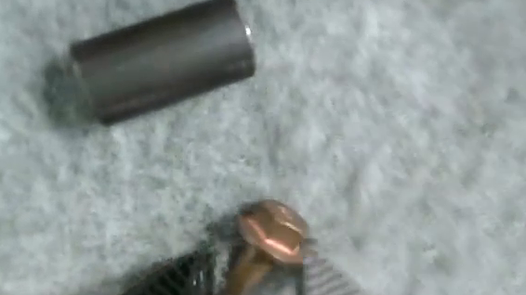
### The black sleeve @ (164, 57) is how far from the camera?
About 8.6 cm

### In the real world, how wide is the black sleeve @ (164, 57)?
About 1.7 cm

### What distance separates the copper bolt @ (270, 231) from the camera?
About 10.6 cm

